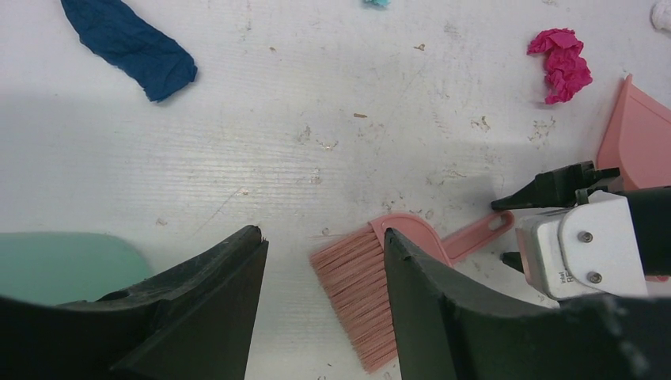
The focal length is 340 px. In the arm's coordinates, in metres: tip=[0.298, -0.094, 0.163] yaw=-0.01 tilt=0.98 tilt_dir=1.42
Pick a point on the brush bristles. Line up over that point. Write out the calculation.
Brush bristles: pixel (372, 301)
Going straight down, the gripper lands at: (293, 226)
Offset right in the image ≈ 0.072 m
Offset up in the image ≈ -0.066 m
Image right, in the arm's axes = (cos(yaw), sin(yaw)) = (cos(-0.01), sin(-0.01)) = (1.000, -0.010)
Image up, in the arm's axes = (-sin(yaw), cos(yaw)) = (0.010, 1.000)
Move = offset right × image right + offset up × image up = 0.072 × (1.000, -0.010) + (-0.066) × (0.010, 1.000) = (0.071, -0.067) m
Target = tip + move = (0.298, -0.094) + (0.071, -0.067) = (0.369, -0.161) m
Length of the move = √(0.071² + (-0.067)²) = 0.098 m
Lined up before the move (within 0.02 m)? 0.098 ≥ 0.02, so no
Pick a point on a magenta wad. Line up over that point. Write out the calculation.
Magenta wad: pixel (562, 64)
Going straight down, the gripper lands at: (293, 226)
Offset right in the image ≈ 0.267 m
Offset up in the image ≈ 0.164 m
Image right, in the arm's axes = (cos(yaw), sin(yaw)) = (cos(-0.01), sin(-0.01)) = (1.000, -0.010)
Image up, in the arm's axes = (-sin(yaw), cos(yaw)) = (0.010, 1.000)
Move = offset right × image right + offset up × image up = 0.267 × (1.000, -0.010) + 0.164 × (0.010, 1.000) = (0.269, 0.161) m
Target = tip + move = (0.298, -0.094) + (0.269, 0.161) = (0.567, 0.067) m
Length of the move = √(0.269² + 0.161²) = 0.313 m
Lined up before the move (within 0.02 m)? 0.313 ≥ 0.02, so no
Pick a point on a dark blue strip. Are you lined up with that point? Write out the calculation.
Dark blue strip: pixel (130, 47)
Going straight down, the gripper lands at: (293, 226)
Offset right in the image ≈ -0.133 m
Offset up in the image ≈ 0.144 m
Image right, in the arm's axes = (cos(yaw), sin(yaw)) = (cos(-0.01), sin(-0.01)) = (1.000, -0.010)
Image up, in the arm's axes = (-sin(yaw), cos(yaw)) = (0.010, 1.000)
Move = offset right × image right + offset up × image up = -0.133 × (1.000, -0.010) + 0.144 × (0.010, 1.000) = (-0.132, 0.145) m
Target = tip + move = (0.298, -0.094) + (-0.132, 0.145) = (0.166, 0.051) m
Length of the move = √((-0.132)² + 0.145²) = 0.196 m
Lined up (within 0.02 m)? 0.196 ≥ 0.02, so no
